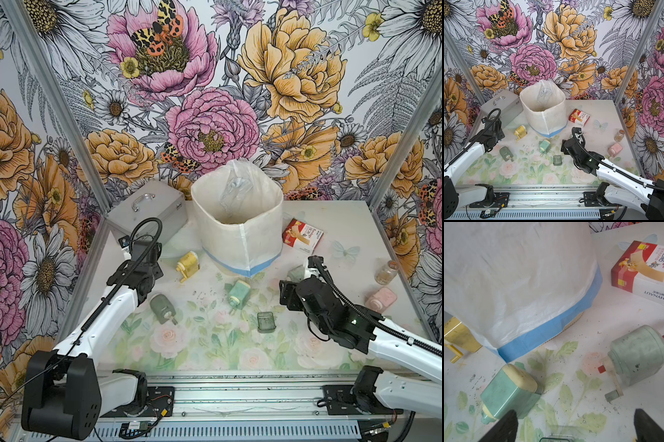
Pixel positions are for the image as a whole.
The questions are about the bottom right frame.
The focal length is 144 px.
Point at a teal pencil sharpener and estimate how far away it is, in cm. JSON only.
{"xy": [511, 393], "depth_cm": 21.1}
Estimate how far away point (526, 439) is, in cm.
25.0
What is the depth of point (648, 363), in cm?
18.4
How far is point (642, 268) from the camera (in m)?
0.298
